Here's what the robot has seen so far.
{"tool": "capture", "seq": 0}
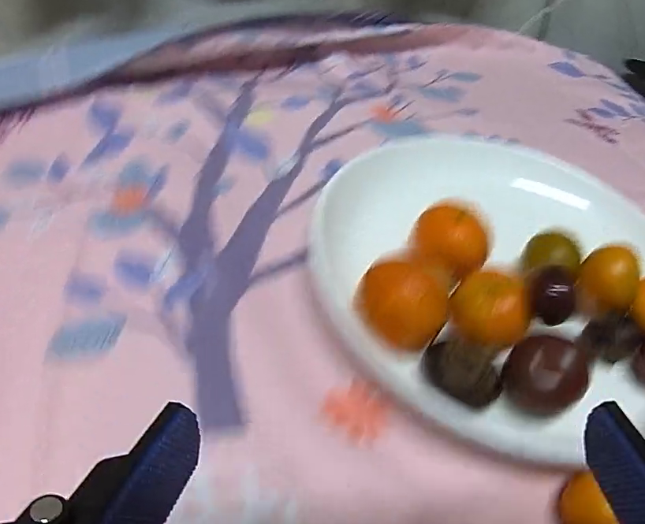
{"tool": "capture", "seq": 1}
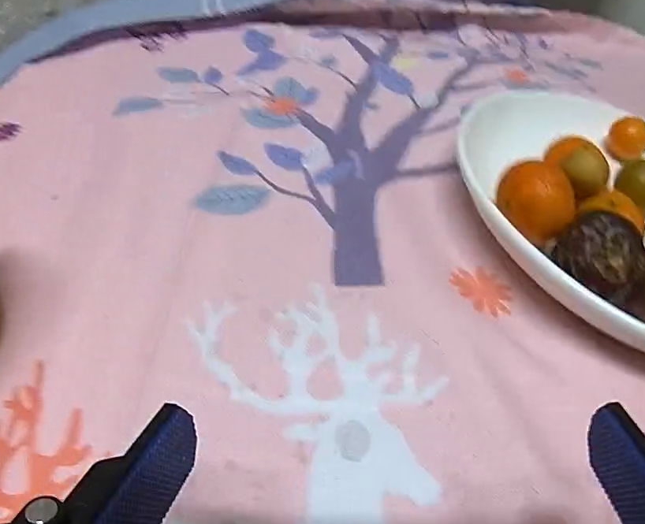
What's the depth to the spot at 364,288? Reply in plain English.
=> 22.4 centimeters from the camera.
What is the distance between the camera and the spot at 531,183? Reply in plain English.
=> The spot at 531,183 sits about 21.7 centimeters away.
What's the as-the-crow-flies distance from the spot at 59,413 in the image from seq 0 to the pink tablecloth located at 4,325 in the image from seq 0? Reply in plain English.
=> I get 6.9 centimeters.
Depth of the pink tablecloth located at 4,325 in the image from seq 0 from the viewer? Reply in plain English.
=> 22.4 centimeters, roughly.
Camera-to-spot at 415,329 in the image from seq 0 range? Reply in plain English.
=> Looks like 20.8 centimeters.
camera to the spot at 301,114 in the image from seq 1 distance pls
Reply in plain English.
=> I'd say 33.5 centimeters.
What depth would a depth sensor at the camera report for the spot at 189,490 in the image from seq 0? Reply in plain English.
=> The camera is 18.0 centimeters from the spot at 189,490 in the image from seq 0.
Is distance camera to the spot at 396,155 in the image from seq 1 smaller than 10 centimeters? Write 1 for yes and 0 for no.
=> 0
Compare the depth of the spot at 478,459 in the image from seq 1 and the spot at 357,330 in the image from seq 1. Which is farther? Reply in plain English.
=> The spot at 357,330 in the image from seq 1, by depth.
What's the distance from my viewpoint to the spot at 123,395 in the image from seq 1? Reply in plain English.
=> Approximately 17.8 centimeters.
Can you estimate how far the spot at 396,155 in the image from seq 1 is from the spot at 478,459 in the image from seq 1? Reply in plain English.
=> Roughly 20.1 centimeters.
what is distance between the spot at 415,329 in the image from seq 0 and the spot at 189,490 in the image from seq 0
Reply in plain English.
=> It's about 12.0 centimeters.
